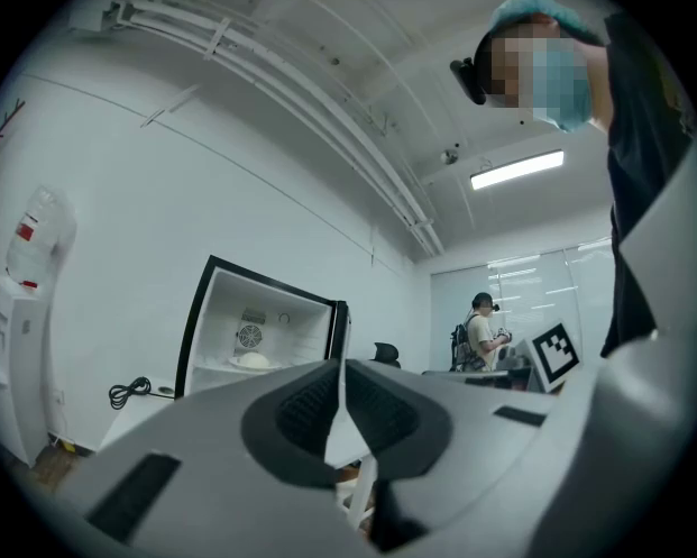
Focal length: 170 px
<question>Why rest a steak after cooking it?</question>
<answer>So it keeps more of its juices when cut.</answer>
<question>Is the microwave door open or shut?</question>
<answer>It's open.</answer>
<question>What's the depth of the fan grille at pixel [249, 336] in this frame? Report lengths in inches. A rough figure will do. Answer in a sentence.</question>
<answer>The depth of the fan grille at pixel [249, 336] is 21 inches.</answer>
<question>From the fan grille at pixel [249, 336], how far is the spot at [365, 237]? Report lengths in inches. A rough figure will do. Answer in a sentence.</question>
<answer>The spot at [365, 237] lies at a distance from the fan grille at pixel [249, 336] of about 68 inches.</answer>
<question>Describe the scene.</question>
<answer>A gripper's jaws fill the foreground of a white-walled room, with a white-lined appliance standing behind them. A person in a face mask and hair cover leans in at the upper right, and another person wearing a backpack stands in the background. Pipes run along the ceiling near a bright rectangular light.</answer>
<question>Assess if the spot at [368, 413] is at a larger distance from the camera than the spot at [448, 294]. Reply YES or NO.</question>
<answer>NO</answer>
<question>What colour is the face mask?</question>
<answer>Light blue.</answer>
